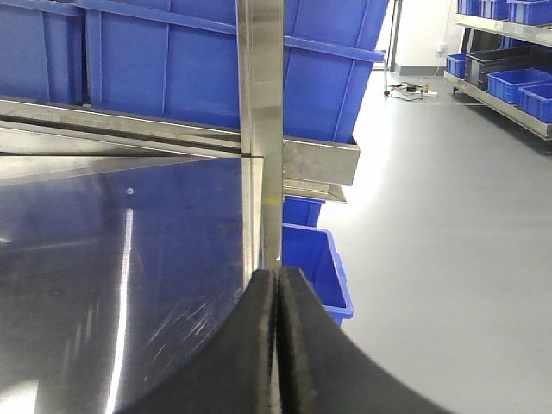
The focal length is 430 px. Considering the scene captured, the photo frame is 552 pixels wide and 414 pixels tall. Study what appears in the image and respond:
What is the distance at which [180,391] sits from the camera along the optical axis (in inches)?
2.46

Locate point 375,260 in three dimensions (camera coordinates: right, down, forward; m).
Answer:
(0.410, 0.276, 1.756)

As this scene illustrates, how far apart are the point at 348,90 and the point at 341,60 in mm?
51

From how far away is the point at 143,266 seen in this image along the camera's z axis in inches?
15.36

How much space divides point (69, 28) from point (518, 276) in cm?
171.3

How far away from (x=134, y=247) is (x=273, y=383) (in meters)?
0.33

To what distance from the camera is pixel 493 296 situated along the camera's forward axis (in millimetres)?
1562

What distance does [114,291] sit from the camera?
14.15 inches

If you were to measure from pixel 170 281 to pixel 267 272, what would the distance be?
0.915 ft

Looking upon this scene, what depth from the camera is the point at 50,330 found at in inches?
12.46

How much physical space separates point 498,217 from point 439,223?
309 mm

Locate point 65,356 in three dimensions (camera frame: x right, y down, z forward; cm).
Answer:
(-14.4, 11.2, 29.5)

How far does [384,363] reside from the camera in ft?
4.20

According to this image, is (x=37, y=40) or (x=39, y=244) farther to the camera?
(x=37, y=40)

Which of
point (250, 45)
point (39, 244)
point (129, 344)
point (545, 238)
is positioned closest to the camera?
point (129, 344)

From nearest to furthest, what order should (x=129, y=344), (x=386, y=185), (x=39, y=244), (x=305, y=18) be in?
(x=129, y=344), (x=39, y=244), (x=305, y=18), (x=386, y=185)

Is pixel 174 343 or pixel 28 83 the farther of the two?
pixel 28 83

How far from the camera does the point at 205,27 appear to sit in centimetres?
63.9

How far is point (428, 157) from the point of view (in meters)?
2.81

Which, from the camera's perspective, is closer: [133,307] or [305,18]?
[133,307]

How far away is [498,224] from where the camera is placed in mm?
2023

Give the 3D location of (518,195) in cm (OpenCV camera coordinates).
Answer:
(130.4, 1.3, 231.0)

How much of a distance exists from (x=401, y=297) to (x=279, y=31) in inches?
48.26
